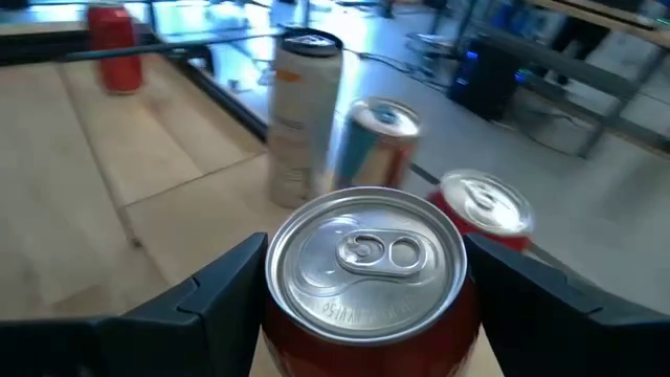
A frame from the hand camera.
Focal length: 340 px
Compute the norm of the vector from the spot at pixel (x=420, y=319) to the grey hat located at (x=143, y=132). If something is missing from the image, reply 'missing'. missing
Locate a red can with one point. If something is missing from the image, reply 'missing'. (x=366, y=272)
